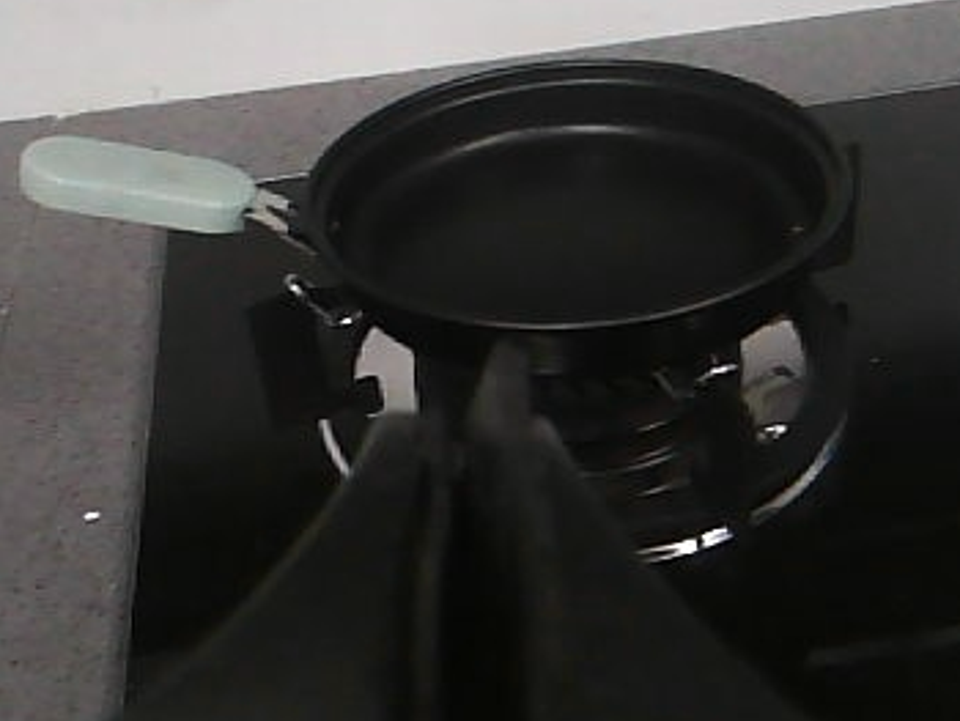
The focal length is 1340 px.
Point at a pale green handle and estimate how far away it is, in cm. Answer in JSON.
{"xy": [86, 176], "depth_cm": 37.7}
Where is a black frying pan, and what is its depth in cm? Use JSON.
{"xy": [613, 212], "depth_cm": 44.2}
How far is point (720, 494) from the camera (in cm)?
38.7
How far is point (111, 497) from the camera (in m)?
0.44
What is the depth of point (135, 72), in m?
0.67
